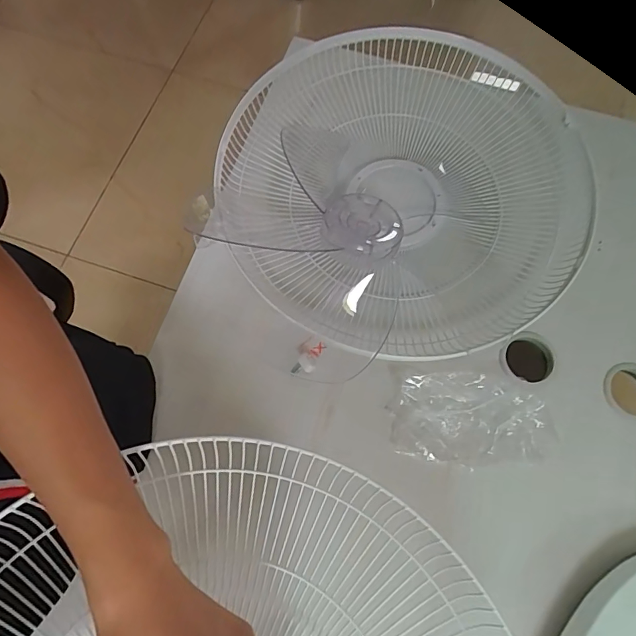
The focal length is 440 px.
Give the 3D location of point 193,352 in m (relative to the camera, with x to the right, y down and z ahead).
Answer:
(-0.158, 0.044, 0.559)

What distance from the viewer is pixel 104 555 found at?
256 millimetres

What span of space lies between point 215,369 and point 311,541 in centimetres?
26.9

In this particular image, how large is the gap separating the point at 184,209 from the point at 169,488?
1.389 meters

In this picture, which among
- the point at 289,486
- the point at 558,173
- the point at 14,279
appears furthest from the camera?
the point at 558,173

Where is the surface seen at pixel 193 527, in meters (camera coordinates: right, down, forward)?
(-0.098, 0.166, 0.350)

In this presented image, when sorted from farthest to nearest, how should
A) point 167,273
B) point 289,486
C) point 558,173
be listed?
point 167,273, point 558,173, point 289,486

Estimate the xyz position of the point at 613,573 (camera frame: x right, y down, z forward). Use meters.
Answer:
(0.301, 0.260, 0.451)

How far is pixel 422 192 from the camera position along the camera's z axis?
592 mm

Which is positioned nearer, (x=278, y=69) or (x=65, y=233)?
(x=278, y=69)

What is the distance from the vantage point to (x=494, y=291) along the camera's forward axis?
549mm

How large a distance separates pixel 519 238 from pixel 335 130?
0.296 meters

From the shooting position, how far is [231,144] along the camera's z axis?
1.847 ft

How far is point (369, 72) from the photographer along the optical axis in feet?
2.080

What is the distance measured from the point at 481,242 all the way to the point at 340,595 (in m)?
0.436

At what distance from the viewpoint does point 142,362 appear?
0.505m

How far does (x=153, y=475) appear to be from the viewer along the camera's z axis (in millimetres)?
340

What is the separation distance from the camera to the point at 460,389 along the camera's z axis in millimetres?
502

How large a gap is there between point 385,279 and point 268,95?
0.303 m

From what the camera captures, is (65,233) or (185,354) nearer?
(185,354)

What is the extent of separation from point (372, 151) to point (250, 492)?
46.9 cm

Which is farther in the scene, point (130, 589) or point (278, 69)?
point (278, 69)

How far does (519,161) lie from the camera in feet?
1.989
